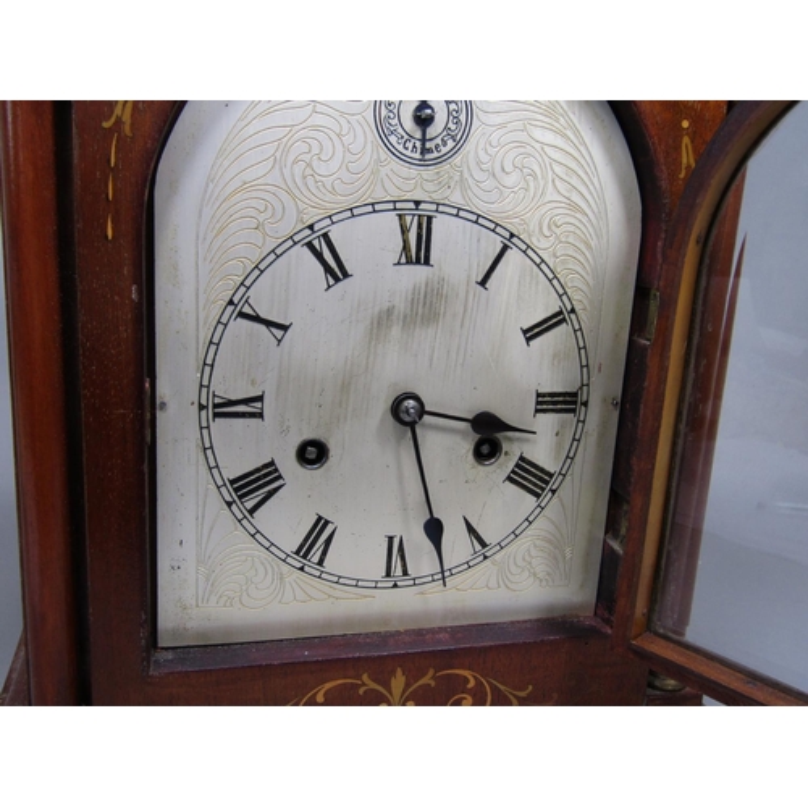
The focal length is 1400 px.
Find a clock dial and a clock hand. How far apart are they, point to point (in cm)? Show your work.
Clock dial: pixel (383, 364), depth ~ 54.9 cm
Clock hand: pixel (411, 420), depth ~ 55.1 cm
Difference in the image plane ~ 2.5 cm
Depth difference = 55.1 - 54.9 = 0.2 cm
Straight-line distance = sqrt(difference in the image plane**2 + depth difference**2) = sqrt(2.5**2 + 0.2**2) = 2.5 cm
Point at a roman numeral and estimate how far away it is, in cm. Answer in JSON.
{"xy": [328, 260], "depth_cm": 53.5}
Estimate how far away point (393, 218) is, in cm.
53.7
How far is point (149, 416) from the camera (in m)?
0.530
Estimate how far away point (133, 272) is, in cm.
51.0
